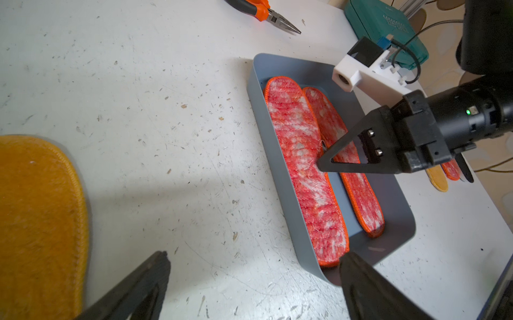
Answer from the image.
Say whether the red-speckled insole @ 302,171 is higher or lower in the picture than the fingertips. higher
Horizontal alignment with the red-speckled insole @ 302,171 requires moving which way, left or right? right
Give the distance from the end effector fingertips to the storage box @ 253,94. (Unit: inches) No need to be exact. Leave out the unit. 8
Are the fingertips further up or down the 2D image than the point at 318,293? up
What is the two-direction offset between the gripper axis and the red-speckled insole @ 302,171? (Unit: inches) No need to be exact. right 2 and down 1
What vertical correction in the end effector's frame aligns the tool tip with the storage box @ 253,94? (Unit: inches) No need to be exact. up 2
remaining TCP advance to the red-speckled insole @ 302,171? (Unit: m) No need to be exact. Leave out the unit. 0.13
